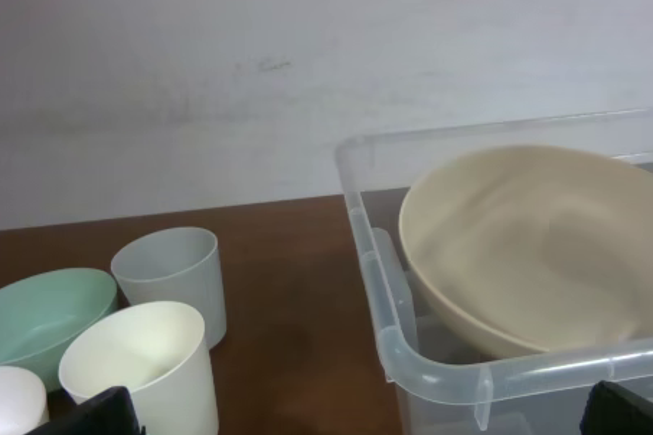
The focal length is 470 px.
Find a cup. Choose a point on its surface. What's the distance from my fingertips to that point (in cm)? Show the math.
Where the fingertips would meet: at (362, 410), depth ≈ 9.5 cm
Cup: at (167, 258), depth ≈ 37.3 cm
Forward = object depth - fingertip depth = 37.3 - 9.5 = 27.8 cm
Right of the fingertips ≈ -15.8 cm
Down from the fingertips ≈ -2.3 cm
Straight-line distance = √(forward² + right² + down²) = √(27.8² + (-15.8)² + (-2.3)²) = 32.1 cm
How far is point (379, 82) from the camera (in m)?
0.560
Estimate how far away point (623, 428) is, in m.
0.082
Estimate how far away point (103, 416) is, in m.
0.083
